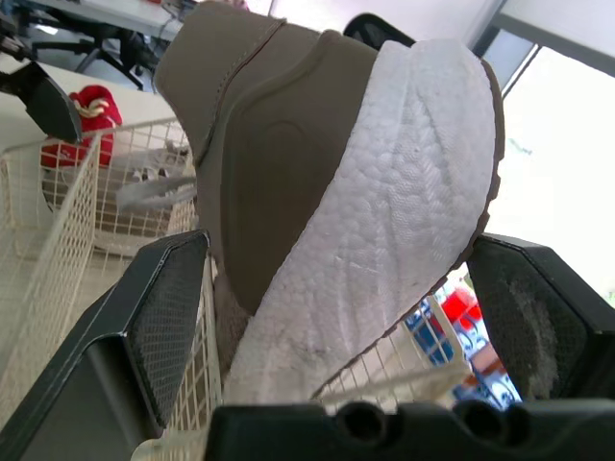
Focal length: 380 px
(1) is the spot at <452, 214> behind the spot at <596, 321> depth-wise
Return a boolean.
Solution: True
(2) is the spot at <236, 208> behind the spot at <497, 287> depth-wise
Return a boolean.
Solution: True
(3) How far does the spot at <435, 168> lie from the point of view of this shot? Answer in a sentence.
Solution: The z-distance from the camera to the spot at <435, 168> is 9 centimeters.
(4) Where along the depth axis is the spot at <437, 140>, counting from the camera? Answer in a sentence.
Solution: The spot at <437, 140> lies at roughly 9 centimeters from the camera.
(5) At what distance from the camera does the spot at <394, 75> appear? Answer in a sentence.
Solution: As far as I can tell, the spot at <394, 75> is 9 centimeters from the camera.
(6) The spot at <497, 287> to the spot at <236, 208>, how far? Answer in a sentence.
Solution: The Euclidean distance from the spot at <497, 287> to the spot at <236, 208> measures 7 centimeters.
